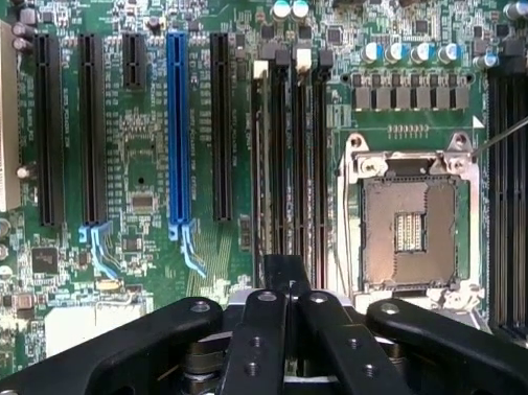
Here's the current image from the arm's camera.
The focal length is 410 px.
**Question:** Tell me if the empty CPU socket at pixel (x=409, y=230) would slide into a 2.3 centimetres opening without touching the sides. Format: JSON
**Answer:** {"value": false}

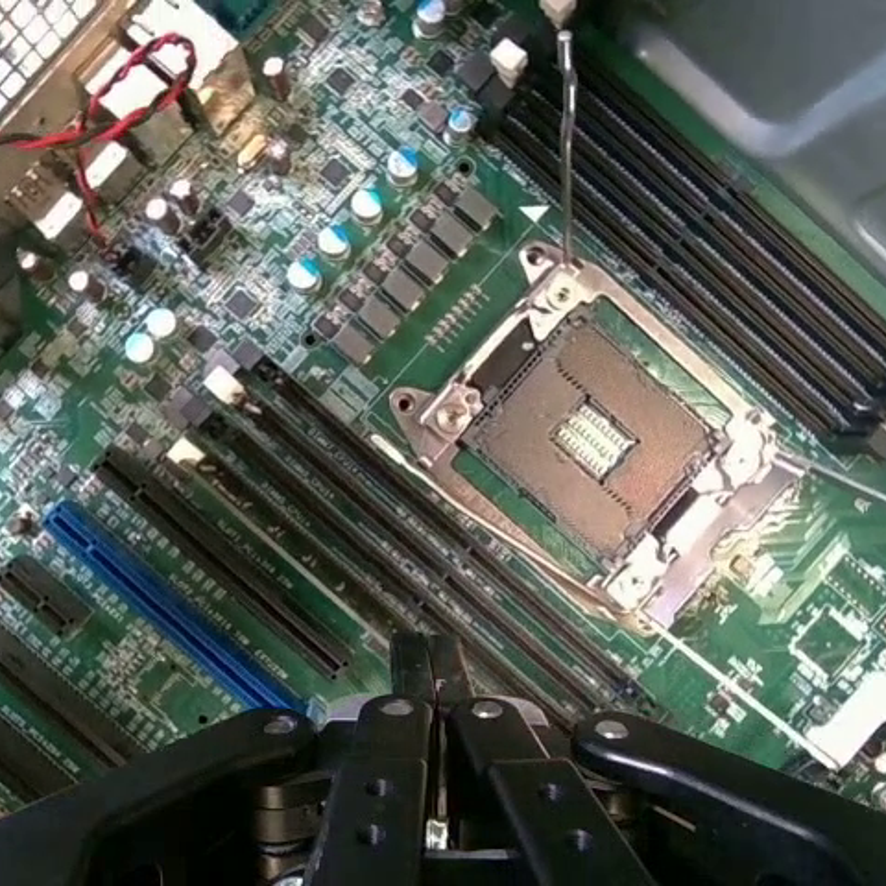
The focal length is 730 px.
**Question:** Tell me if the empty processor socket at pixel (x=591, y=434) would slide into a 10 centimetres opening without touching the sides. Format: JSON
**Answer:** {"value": true}

